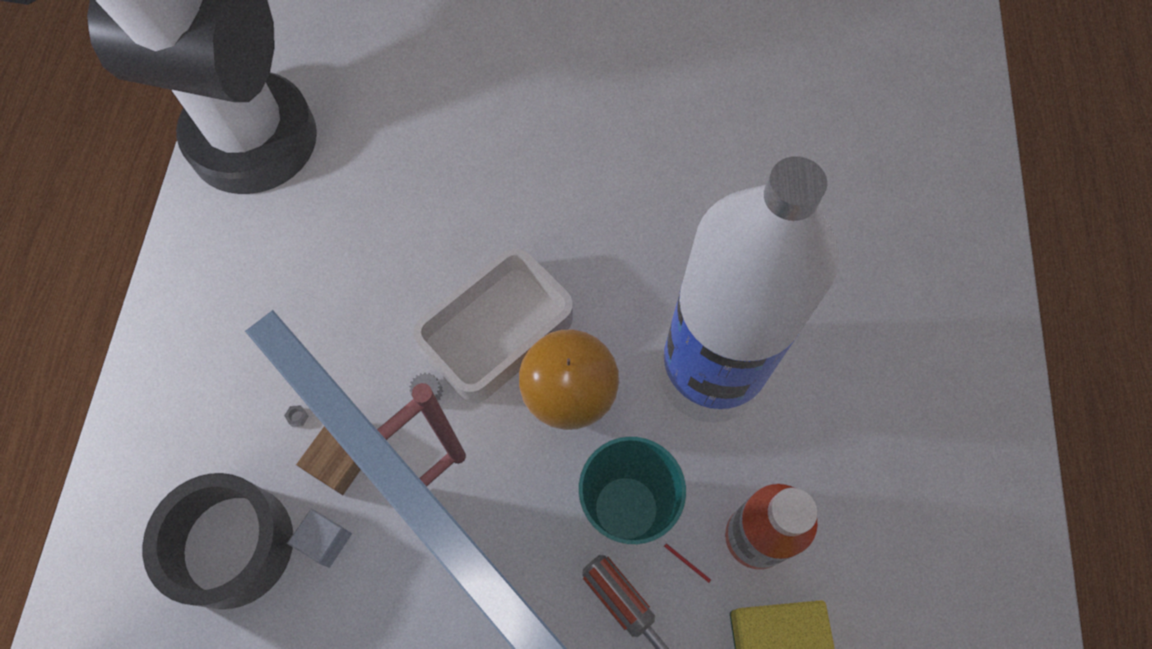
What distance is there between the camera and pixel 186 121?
0.78m

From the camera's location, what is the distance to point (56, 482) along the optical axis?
1433mm

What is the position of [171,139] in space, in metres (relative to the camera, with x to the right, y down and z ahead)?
(-0.834, -0.381, 1.700)

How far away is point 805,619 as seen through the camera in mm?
613

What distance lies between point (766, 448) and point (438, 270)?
33.1 cm

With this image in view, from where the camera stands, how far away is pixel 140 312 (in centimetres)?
74.1

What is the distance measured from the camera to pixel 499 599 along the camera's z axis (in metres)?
0.29

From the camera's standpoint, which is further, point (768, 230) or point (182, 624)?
point (182, 624)

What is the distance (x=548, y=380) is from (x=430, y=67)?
389 millimetres

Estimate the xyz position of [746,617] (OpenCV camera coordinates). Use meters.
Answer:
(0.127, 0.218, 0.614)

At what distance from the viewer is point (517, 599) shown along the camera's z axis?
294mm

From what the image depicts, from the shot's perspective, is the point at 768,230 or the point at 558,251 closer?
the point at 768,230

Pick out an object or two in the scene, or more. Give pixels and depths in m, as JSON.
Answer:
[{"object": "screwdriver", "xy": [621, 599], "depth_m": 0.624}]

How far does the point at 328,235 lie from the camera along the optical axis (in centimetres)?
77.0

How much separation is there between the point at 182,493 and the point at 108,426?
0.415ft

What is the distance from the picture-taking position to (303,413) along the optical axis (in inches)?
27.42

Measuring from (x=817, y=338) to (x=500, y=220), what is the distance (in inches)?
12.16

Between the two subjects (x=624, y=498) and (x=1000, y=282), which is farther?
(x=1000, y=282)
